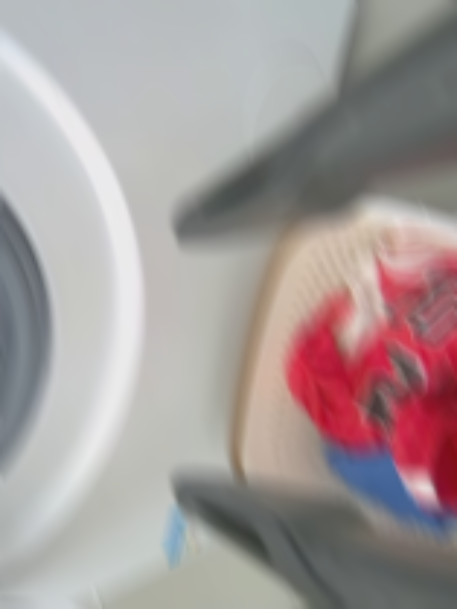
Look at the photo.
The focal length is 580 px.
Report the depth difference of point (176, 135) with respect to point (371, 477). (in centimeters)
-8.6 centimetres
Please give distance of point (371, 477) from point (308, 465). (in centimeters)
7.4 centimetres
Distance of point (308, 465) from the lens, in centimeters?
61.4 centimetres
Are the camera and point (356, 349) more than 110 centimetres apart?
no
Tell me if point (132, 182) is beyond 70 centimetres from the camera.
no
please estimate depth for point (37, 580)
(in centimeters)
52.7 centimetres
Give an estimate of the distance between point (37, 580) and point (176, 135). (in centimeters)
42.9 centimetres
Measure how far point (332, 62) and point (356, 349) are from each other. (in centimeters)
26.9 centimetres
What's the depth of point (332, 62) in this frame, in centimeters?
58.3 centimetres
